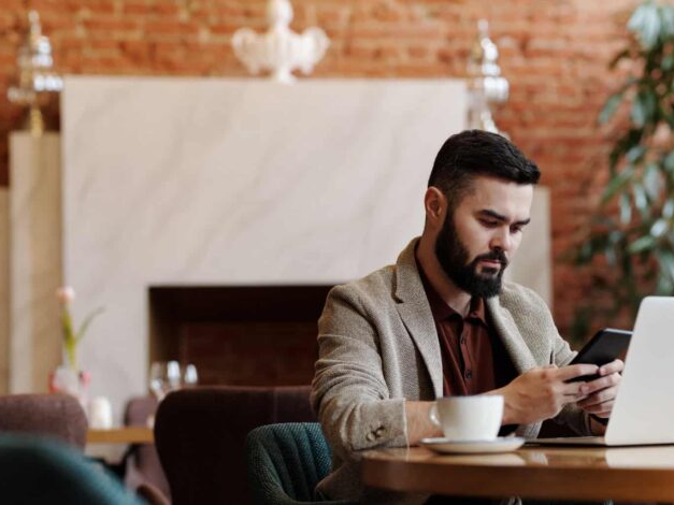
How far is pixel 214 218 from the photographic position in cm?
585

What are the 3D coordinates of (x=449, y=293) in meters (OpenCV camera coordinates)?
(0.19, 0.07, 2.31)

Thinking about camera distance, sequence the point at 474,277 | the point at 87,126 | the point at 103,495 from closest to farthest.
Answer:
the point at 103,495 < the point at 474,277 < the point at 87,126

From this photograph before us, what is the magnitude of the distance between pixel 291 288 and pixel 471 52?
1.48 metres

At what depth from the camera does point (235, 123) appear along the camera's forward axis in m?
5.87

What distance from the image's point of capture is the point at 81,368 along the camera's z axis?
5.77 meters

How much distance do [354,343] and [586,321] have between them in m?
4.34

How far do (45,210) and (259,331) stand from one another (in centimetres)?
121

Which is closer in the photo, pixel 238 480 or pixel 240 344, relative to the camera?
pixel 238 480

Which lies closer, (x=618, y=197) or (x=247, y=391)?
(x=247, y=391)

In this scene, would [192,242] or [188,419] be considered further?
[192,242]

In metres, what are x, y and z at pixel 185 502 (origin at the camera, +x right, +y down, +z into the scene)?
(-0.36, 0.60, 3.23)

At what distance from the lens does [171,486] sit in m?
3.24

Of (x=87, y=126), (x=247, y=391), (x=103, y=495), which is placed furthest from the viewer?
(x=87, y=126)

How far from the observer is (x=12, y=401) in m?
2.97

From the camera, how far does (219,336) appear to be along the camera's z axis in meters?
6.51

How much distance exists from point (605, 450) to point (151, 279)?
4223 mm

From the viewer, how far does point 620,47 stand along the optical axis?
6712 mm

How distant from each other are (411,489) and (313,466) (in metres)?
0.67

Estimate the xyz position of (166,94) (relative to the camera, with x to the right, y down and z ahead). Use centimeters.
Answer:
(-74, -69, 584)

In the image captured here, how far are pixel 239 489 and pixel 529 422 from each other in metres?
1.45

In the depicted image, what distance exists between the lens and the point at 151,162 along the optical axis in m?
5.84

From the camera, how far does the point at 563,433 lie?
92.2 inches
